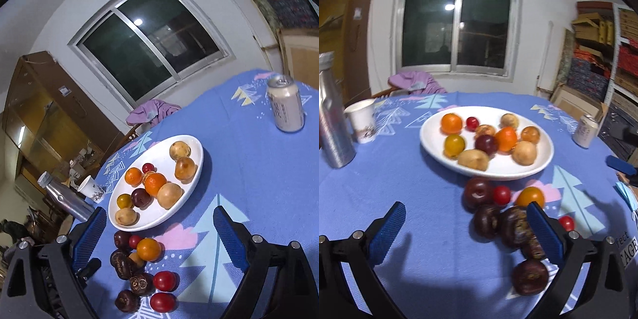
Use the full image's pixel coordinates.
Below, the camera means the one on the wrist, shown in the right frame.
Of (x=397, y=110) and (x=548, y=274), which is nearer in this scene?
(x=548, y=274)

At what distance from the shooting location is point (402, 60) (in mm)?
1091

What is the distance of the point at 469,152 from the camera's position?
20.1cm

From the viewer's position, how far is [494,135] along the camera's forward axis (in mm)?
267

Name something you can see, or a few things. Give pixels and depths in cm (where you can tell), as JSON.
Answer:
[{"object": "round table", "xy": [394, 177], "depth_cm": 20.7}, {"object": "pale yellow fruit", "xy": [474, 159], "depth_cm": 19.5}, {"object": "dark plum", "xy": [486, 144], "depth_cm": 23.6}, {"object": "metal bottle", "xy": [331, 113]}, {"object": "white plate", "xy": [546, 157], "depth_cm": 24.3}, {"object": "paper cup", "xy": [362, 123], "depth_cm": 23.5}]

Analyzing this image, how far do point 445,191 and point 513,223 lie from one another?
0.105 metres

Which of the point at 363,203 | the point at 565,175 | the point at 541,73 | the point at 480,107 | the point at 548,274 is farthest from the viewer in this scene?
the point at 541,73

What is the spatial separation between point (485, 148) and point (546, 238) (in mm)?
175

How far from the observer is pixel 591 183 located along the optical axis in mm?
254

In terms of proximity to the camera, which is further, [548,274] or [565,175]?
[565,175]

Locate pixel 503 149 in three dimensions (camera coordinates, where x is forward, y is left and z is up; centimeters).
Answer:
(26.5, -4.4, 1.7)

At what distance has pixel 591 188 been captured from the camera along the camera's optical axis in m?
0.241

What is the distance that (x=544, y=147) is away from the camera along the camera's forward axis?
0.913ft

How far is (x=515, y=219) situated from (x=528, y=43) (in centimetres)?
159.1

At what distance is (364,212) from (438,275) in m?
0.125

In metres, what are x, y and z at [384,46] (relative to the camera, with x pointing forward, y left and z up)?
(0.828, 0.779, 0.992)

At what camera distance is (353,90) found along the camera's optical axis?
2.442 feet

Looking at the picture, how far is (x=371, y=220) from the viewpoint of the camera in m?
0.143
